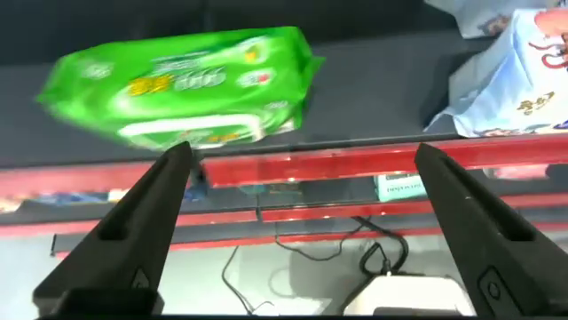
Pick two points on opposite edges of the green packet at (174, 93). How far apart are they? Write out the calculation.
Real size: about 21.4 cm
Edge pixels: (48, 106), (311, 80)
Size in pixels = sqrt((311 - 48)^2 + (106 - 80)^2) = 264 px
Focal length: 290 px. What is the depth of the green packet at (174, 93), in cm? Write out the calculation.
Distance = focal length * real size / size in pixels = 290 * 21.4 / 264 = 23.5 cm
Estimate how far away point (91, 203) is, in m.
0.707
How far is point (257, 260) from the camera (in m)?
1.225
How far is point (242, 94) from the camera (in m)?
0.227
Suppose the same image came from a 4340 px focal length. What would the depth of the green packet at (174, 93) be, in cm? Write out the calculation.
Distance = focal length * real size / size in pixels = 4340 * 21.4 / 264 = 351.8 cm
